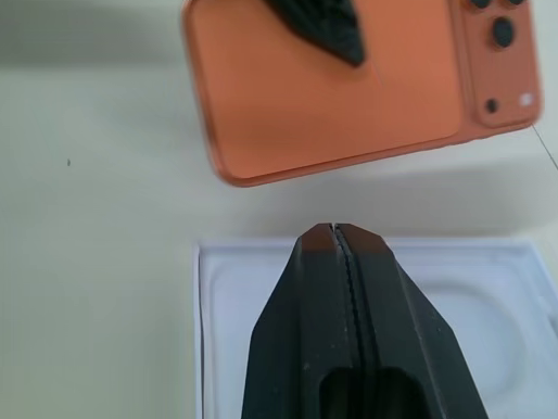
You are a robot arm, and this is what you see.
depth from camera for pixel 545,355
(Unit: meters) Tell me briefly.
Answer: The camera sees pixel 545,355 at a depth of 0.207 meters.
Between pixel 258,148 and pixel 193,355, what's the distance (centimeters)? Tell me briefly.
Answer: The distance from pixel 258,148 to pixel 193,355 is 8.9 centimeters.
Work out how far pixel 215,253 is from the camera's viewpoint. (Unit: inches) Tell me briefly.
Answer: Relative to the camera, pixel 215,253 sits at a depth of 8.0 inches.
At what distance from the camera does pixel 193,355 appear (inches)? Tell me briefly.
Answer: Pixel 193,355 is at a depth of 6.9 inches.
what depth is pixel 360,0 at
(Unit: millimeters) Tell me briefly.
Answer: Pixel 360,0 has a depth from the camera of 151 millimeters.
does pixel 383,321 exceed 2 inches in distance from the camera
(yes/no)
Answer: yes
